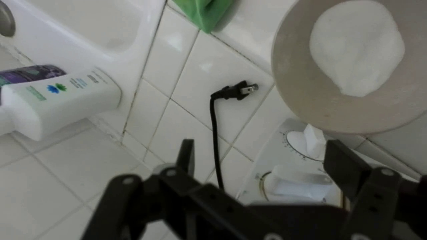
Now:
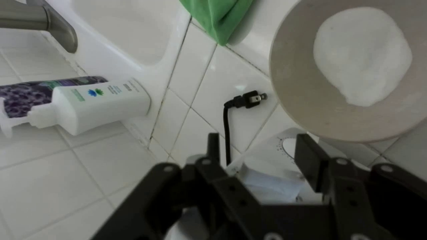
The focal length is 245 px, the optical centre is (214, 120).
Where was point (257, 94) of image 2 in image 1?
[246, 84]
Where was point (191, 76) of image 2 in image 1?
[169, 65]
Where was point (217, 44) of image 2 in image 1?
[200, 31]
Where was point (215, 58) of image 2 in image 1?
[197, 45]
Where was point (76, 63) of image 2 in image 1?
[15, 49]
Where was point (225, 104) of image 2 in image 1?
[211, 95]
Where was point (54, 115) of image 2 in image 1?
[10, 120]
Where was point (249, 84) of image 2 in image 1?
[237, 74]
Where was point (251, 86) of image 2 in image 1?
[239, 76]
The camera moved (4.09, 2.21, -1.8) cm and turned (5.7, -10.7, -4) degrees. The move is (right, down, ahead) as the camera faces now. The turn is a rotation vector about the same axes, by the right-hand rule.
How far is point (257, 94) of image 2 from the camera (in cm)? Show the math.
Match in image 1: (246, 84)
Lens distortion: small
With the camera's turn undone = (246, 84) rotated by (-5.7, 10.7, 4) degrees = (295, 112)
Shift in x = 295 - 257 = 38 px
Pixels from centre = 295 - 214 = 81 px
Depth = (focal length * move right - pixels from centre * move ahead) / shift = (245 * 4.09 - 81 * (-1.8)) / 38 = (1002.05 - (-145.8)) / 38 = 1147.85 / 38 = 30.2 cm
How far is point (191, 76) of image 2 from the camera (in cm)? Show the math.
Match in image 1: (169, 65)
Lens distortion: small
With the camera's turn undone = (169, 65) rotated by (-5.7, 10.7, 4) degrees = (219, 89)
Shift in x = 219 - 191 = 28 px
Pixels from centre = 219 - 214 = 5 px
Depth = (focal length * move right - pixels from centre * move ahead) / shift = (245 * 4.09 - 5 * (-1.8)) / 28 = (1002.05 - (-9)) / 28 = 1011.05 / 28 = 36.1 cm
